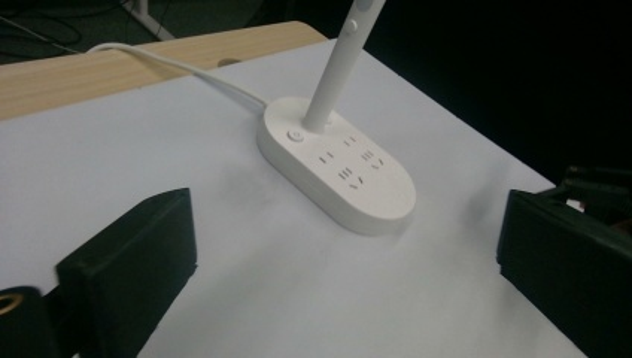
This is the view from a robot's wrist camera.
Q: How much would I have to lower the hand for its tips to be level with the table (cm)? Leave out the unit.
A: 15
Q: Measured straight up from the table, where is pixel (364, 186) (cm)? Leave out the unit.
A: 3
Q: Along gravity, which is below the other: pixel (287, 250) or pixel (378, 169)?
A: pixel (287, 250)
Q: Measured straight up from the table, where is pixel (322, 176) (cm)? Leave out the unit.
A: 3
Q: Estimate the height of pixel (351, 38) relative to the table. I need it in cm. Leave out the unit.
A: 13
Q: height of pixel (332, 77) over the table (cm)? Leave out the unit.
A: 9
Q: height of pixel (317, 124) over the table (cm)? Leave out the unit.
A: 4
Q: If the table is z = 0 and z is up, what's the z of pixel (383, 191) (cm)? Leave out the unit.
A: 3
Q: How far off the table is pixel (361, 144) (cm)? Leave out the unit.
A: 3
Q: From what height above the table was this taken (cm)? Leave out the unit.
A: 23
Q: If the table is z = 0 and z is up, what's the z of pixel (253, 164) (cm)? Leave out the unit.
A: 0
